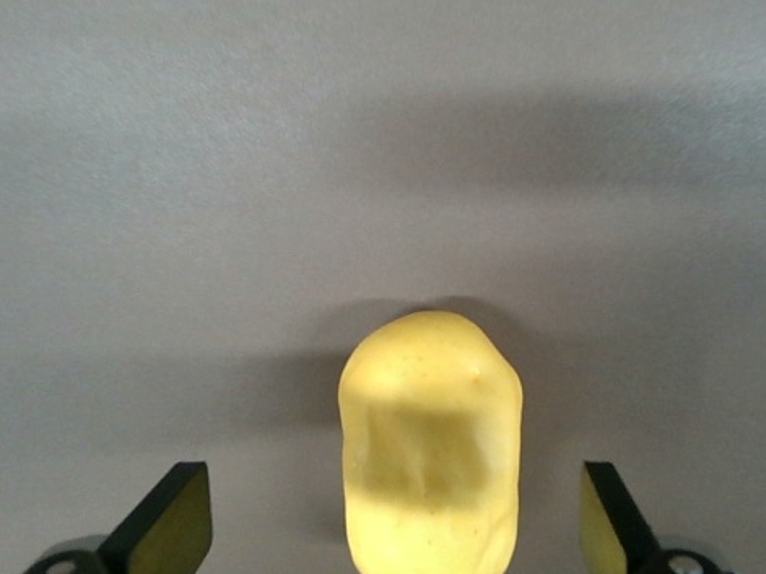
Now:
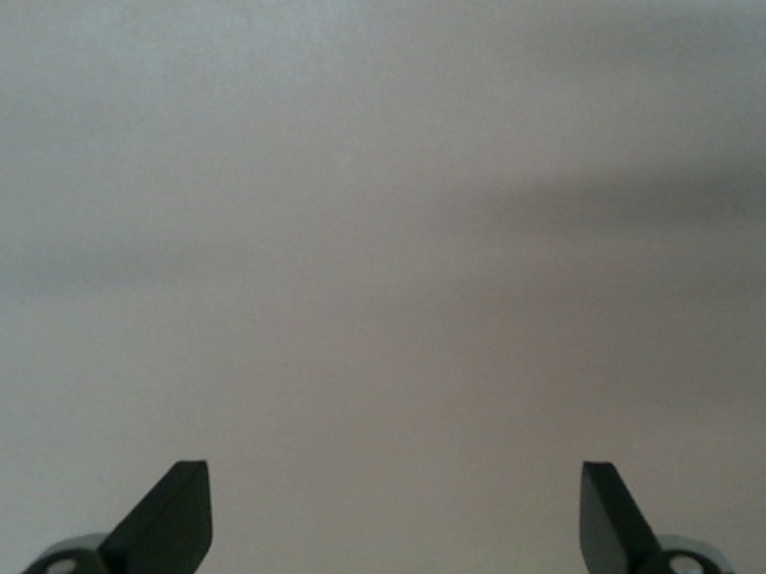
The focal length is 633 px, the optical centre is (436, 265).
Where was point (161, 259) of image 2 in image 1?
out of view
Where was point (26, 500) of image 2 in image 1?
out of view
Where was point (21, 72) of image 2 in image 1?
out of view
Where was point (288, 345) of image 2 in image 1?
out of view
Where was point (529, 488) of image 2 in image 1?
out of view
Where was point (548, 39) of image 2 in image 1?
[555, 338]
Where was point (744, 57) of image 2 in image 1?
out of view
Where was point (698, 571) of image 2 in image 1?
on the gripper
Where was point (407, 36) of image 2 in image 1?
[291, 310]
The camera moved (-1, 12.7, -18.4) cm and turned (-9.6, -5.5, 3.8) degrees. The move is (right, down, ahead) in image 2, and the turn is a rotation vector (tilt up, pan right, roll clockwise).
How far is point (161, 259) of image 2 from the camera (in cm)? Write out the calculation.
In image 1: out of view, so can't triangulate
Depth ≈ 46.8 cm
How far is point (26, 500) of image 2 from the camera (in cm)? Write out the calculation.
In image 1: out of view, so can't triangulate
Depth ≈ 56.5 cm
